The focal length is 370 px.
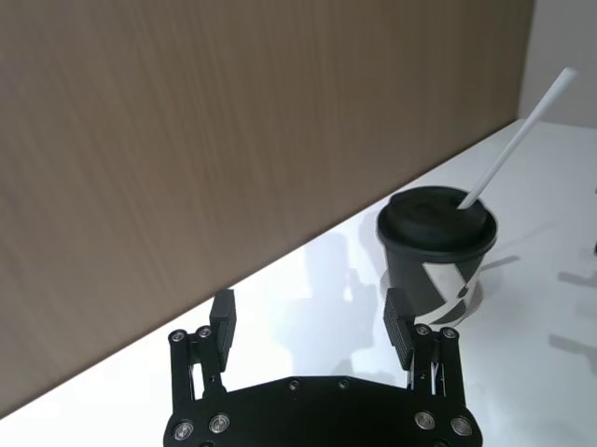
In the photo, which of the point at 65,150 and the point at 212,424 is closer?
the point at 212,424

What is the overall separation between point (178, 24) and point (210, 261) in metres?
0.217

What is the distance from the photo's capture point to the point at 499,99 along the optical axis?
656mm

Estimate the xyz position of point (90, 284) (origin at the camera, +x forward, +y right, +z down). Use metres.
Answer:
(0.309, -0.176, 0.050)

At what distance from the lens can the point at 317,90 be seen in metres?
0.389

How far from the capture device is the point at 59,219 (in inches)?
10.87

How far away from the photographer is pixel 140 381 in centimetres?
31.9

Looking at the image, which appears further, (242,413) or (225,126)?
(225,126)

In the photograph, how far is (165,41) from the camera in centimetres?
27.8

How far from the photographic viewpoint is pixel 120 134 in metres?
0.282

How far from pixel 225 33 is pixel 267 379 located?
0.291m

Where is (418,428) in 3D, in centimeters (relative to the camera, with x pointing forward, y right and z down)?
(11.4, 3.8, 6.4)

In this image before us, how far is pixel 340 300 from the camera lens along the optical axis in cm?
36.8

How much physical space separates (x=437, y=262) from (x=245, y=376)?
0.182 meters

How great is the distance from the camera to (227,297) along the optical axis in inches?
6.95

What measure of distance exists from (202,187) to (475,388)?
0.924 feet

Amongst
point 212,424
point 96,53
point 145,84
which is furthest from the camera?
point 145,84

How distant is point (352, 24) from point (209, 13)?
165mm

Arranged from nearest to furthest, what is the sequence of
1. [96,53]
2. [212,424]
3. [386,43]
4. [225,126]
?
[212,424], [96,53], [225,126], [386,43]

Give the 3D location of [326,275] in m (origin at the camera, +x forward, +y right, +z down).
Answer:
(0.403, 0.032, 0.054)

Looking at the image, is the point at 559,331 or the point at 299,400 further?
the point at 559,331

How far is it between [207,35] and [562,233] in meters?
0.416

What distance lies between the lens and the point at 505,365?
0.284 metres
